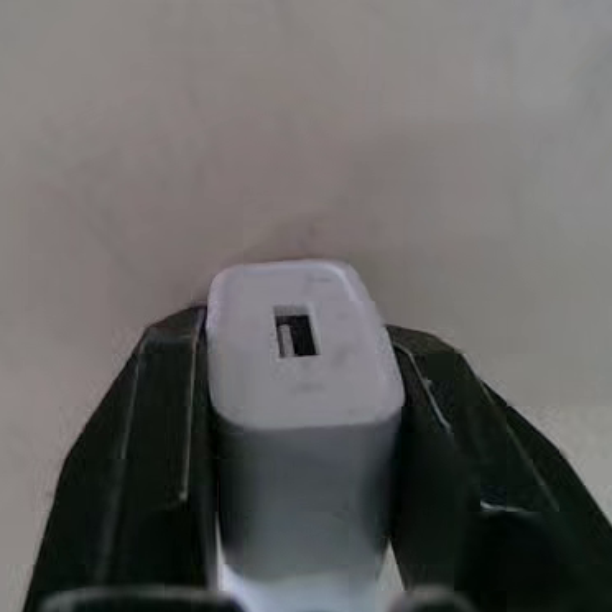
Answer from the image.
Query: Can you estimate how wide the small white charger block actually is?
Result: 2.0 centimeters
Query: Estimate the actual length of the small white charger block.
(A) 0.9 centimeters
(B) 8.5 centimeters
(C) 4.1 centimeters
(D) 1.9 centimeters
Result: (C)
